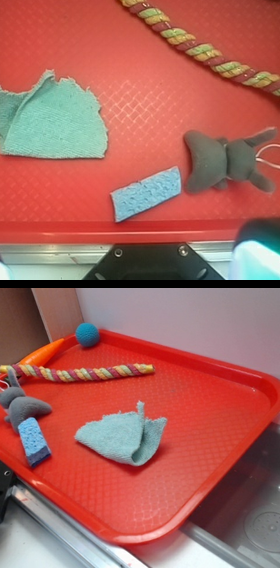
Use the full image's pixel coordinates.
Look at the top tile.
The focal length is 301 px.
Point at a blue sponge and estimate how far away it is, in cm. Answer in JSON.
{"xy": [147, 195], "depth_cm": 27.2}
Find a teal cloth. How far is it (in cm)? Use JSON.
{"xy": [51, 120], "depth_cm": 28.0}
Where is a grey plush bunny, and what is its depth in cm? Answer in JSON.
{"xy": [225, 162], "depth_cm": 26.6}
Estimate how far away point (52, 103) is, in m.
0.281
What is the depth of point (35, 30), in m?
0.304
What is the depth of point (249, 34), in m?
0.307
